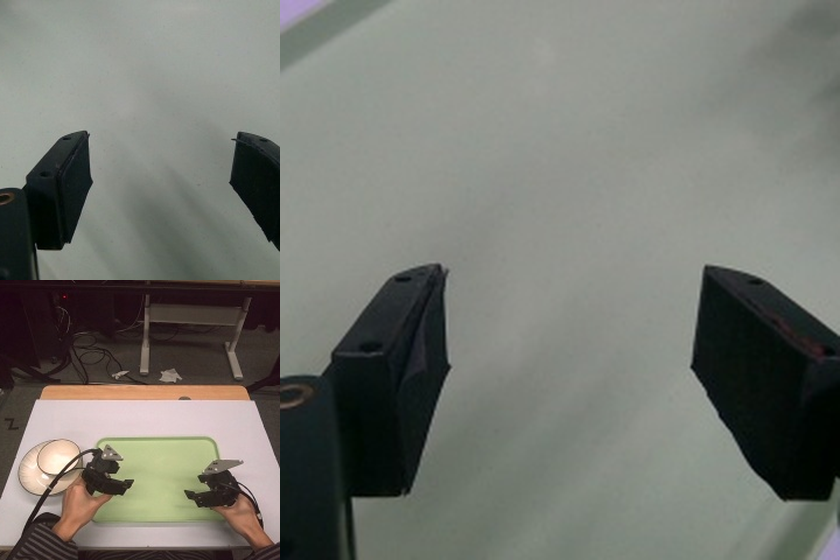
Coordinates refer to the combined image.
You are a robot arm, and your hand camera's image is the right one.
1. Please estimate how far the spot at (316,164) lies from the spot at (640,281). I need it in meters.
Looks like 0.166 meters.
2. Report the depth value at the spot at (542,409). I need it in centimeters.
The spot at (542,409) sits about 21.9 centimeters away.
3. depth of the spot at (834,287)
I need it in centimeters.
Maybe 26.9 centimeters.
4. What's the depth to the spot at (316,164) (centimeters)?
23.4 centimeters or so.
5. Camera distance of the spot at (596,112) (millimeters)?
I'd say 278 millimeters.
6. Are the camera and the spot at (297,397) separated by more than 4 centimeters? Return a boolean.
True
